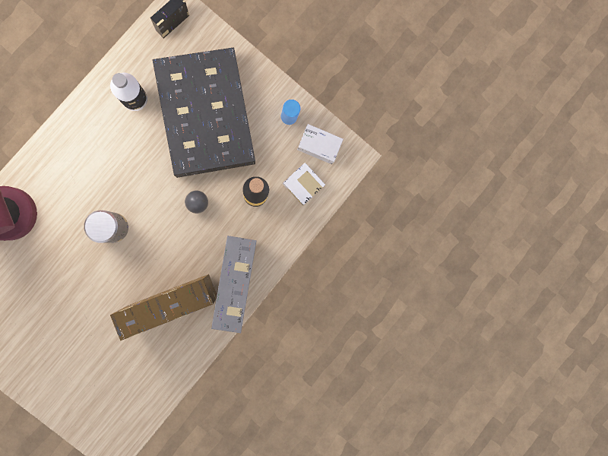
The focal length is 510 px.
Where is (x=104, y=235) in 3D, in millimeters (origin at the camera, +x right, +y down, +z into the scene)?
(-449, 18, 1148)

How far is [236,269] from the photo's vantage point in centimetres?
99.0

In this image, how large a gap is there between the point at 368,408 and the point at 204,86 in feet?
4.403

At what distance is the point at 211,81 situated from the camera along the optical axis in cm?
123.8

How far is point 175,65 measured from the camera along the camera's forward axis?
4.035 feet

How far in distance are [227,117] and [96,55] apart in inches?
36.41

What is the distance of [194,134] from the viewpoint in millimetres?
1231

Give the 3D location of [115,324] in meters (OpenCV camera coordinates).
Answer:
(-0.406, 0.209, 1.100)

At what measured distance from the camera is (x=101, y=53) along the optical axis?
1871 millimetres

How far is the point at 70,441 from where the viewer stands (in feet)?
4.053

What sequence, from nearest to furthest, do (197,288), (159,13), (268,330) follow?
(197,288)
(159,13)
(268,330)

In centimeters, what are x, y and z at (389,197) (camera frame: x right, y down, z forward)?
(33.0, -11.9, 197.1)

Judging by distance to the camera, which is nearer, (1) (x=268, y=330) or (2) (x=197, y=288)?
(2) (x=197, y=288)

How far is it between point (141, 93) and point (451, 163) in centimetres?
124.9

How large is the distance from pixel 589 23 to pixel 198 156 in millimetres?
1773

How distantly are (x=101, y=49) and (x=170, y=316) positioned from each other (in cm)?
122.6

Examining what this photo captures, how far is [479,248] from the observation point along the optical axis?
2.004 metres

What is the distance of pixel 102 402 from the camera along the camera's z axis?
1245 millimetres

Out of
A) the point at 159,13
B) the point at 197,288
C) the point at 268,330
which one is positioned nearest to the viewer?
the point at 197,288

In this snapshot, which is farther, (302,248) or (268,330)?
(268,330)

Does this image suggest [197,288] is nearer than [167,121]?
Yes

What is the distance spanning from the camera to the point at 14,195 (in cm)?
120.2

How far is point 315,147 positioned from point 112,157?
0.503m
